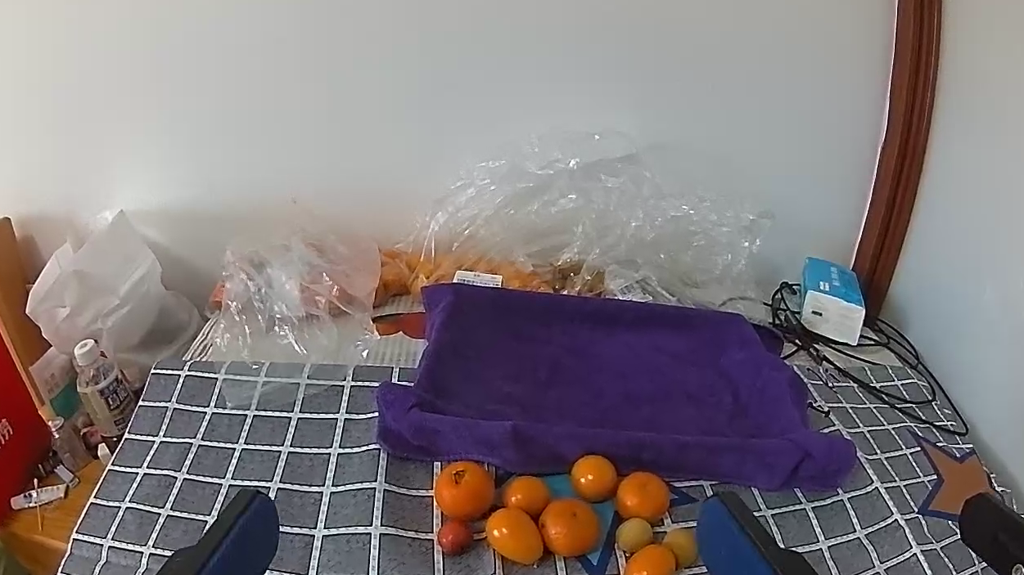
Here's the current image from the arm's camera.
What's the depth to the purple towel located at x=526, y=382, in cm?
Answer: approximately 46.2 centimeters
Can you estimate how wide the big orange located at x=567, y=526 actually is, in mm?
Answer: approximately 38 millimeters
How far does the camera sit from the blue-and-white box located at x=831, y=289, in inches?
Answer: approximately 21.4 inches
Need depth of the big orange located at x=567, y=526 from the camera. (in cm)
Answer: approximately 30.8 centimeters
